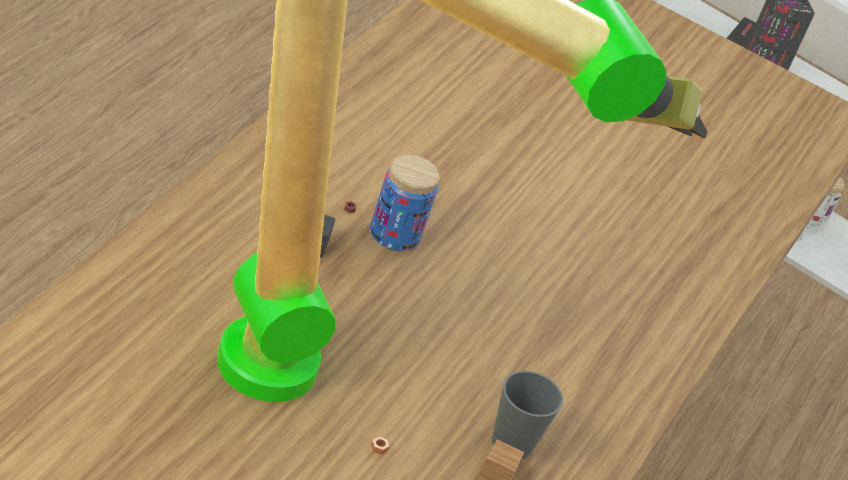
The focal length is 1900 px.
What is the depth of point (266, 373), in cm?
239.3
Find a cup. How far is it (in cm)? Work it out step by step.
Pixel: (526, 410)
Endpoints: (510, 445), (541, 374)
Size in the image = sqrt((541 - 510)^2 + (445 - 374)^2) = 77 px
True size ≈ 10.0 cm
Distance = focal length * true size / size in the image = 1900 * 10.0 / 77 = 246.8 cm
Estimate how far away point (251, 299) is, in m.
2.350
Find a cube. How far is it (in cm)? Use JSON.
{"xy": [501, 462], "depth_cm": 237.6}
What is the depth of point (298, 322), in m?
2.329
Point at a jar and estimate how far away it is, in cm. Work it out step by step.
Pixel: (404, 203)
Endpoints: (389, 248), (419, 157)
Size in the image = sqrt((419 - 389)^2 + (248 - 157)^2) = 96 px
True size ≈ 13.6 cm
Distance = focal length * true size / size in the image = 1900 * 13.6 / 96 = 269.2 cm
